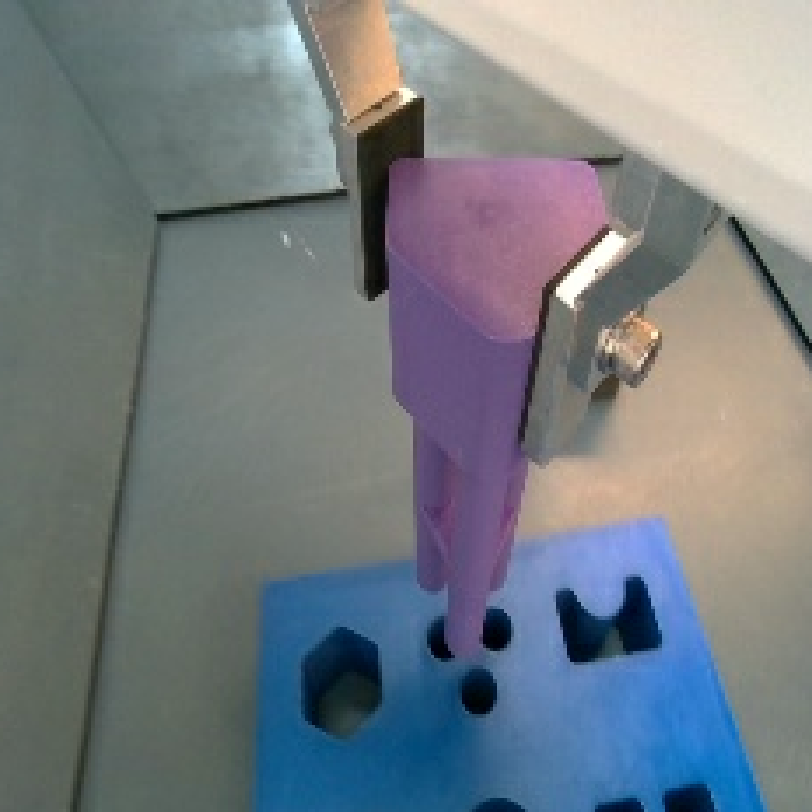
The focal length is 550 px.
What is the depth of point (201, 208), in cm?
51.9
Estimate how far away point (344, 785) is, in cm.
25.0
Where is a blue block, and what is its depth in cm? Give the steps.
Location: (593, 715)
Edges: (260, 708), (726, 708)
Span in the image = 726 - 260 = 466 px
Actual span: about 22.7 cm
Distance from the camera = focal length * actual span / span in the image = 550 * 22.7 / 466 = 26.8 cm
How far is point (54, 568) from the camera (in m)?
0.319
